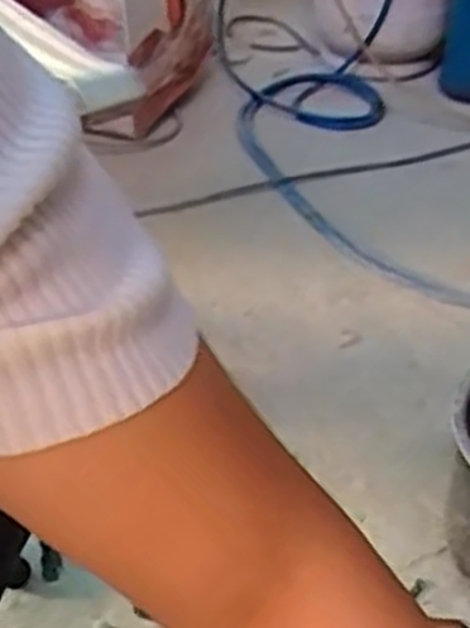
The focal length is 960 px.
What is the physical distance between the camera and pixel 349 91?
1.417 meters

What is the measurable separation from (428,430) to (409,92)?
0.631 m

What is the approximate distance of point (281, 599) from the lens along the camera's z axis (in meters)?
0.291

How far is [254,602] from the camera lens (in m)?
0.290

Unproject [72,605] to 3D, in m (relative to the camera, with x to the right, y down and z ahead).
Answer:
(-0.123, 0.220, 0.706)

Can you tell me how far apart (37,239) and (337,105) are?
1232mm

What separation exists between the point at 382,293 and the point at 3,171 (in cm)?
84.1

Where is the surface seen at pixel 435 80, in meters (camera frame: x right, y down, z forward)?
(0.289, -0.333, 1.454)

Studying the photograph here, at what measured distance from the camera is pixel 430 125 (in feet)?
4.356

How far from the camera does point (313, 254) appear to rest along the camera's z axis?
109.1cm

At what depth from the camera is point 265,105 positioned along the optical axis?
133.7 cm

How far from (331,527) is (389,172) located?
1024mm

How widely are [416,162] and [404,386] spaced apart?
450 millimetres

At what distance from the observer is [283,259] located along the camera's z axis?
1074 millimetres

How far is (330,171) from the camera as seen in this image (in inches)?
51.15

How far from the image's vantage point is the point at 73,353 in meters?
0.240

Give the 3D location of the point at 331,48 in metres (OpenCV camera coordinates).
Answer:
(0.141, -0.383, 1.475)
